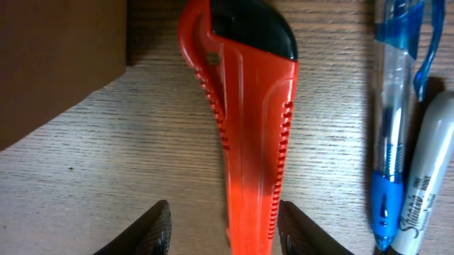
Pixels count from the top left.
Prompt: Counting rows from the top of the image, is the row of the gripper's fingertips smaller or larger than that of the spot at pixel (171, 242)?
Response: The row number is smaller for the gripper's fingertips.

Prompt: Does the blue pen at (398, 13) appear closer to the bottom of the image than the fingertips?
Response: No.

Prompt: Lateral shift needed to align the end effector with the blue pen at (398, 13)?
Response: Roughly 5.1 cm right for the blue pen at (398, 13).

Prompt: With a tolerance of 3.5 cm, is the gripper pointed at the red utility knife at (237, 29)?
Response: no

